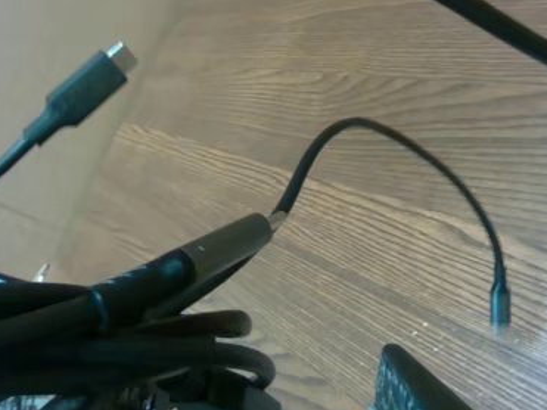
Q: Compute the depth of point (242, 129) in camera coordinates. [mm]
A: 623 millimetres
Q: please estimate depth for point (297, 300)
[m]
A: 0.456 metres
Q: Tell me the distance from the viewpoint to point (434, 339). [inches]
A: 14.0 inches
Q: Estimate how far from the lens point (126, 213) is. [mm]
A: 758 millimetres
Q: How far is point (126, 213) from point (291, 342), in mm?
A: 418 millimetres
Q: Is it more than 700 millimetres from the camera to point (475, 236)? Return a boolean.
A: False
